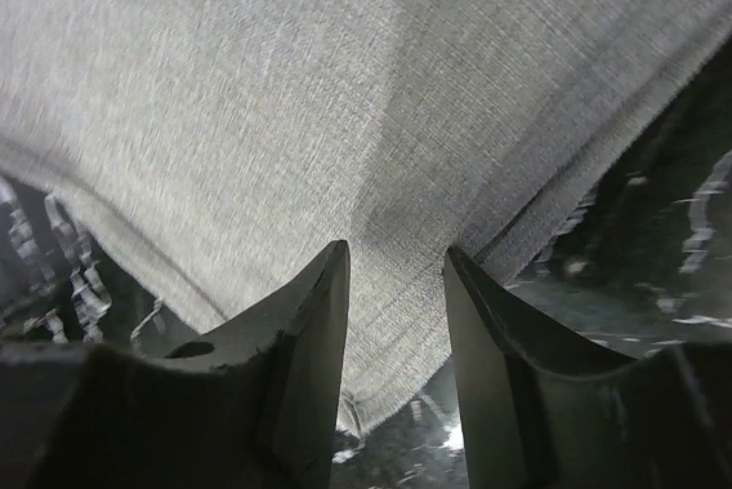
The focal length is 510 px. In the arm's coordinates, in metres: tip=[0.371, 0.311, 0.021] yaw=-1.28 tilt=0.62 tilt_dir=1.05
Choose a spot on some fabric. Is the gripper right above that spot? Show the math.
Fabric: pixel (248, 72)
Going straight down, the gripper lands at: (404, 246)
Error right in the image: about -0.052 m
Error up in the image: about 0.049 m
Image right, in the arm's axes = (cos(yaw), sin(yaw)) = (cos(-1.28), sin(-1.28)) = (0.287, -0.958)
Image up, in the arm's axes = (-sin(yaw), cos(yaw)) = (0.958, 0.287)
Move = error right * image right + error up * image up = -0.052 * (0.287, -0.958) + 0.049 * (0.958, 0.287) = (0.032, 0.064) m
Goal = tip + move = (0.371, 0.311) + (0.032, 0.064) = (0.403, 0.375) m
Length of the move = sqrt(0.032^2 + 0.064^2) = 0.072 m
Lined up (within 0.02 m)? 0.072 >= 0.02, so no
